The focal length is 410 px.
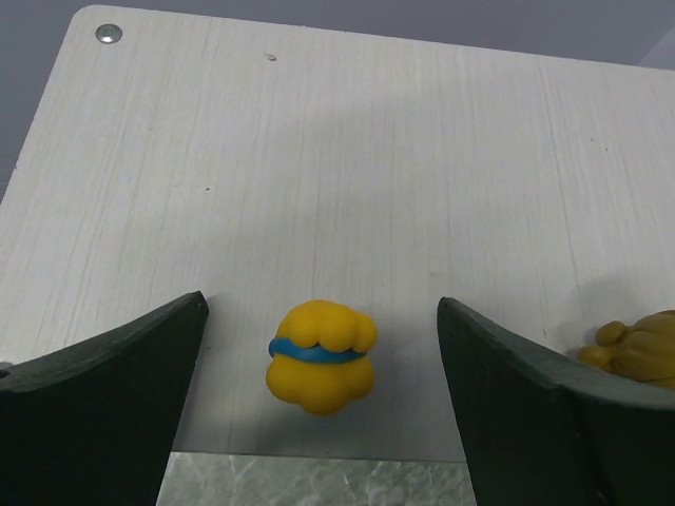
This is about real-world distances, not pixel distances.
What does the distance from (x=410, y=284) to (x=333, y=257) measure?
0.033m

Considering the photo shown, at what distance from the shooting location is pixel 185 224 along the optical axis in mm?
168

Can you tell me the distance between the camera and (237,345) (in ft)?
0.500

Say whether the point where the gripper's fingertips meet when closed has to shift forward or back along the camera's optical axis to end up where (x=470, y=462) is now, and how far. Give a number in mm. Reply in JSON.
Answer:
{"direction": "back", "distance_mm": 39}

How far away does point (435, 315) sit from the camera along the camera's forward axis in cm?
16.4

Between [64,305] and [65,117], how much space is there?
8.7 cm

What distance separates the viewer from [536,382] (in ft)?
0.246

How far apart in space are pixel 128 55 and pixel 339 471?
0.435 meters

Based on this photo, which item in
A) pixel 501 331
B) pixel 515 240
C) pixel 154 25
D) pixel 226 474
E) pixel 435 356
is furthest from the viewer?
pixel 226 474

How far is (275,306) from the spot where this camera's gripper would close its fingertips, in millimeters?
20

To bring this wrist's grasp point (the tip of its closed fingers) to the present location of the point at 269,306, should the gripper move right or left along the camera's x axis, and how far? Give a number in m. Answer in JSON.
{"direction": "left", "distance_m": 0.020}

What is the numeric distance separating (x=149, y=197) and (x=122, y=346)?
0.302 feet

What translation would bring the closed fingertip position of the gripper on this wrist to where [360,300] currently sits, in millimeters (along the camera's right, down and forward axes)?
(15, 0, 14)

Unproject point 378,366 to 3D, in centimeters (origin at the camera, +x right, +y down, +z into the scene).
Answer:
(1.6, 4.2, 15.5)

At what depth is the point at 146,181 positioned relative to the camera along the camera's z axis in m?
0.173

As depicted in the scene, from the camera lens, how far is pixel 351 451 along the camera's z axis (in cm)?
14.3

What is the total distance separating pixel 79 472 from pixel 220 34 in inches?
7.87

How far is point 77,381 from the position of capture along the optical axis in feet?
0.255

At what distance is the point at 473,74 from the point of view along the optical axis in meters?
0.212

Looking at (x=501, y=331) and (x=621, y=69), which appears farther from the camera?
(x=621, y=69)

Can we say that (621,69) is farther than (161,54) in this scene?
Yes

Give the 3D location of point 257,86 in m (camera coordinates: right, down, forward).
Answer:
(-0.037, -0.081, 0.197)

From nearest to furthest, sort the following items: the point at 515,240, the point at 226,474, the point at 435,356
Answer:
the point at 435,356 → the point at 515,240 → the point at 226,474

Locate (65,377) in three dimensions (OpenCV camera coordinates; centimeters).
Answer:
(-5.0, 2.3, 7.5)

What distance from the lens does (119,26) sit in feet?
0.662

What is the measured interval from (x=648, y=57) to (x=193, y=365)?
2.634ft
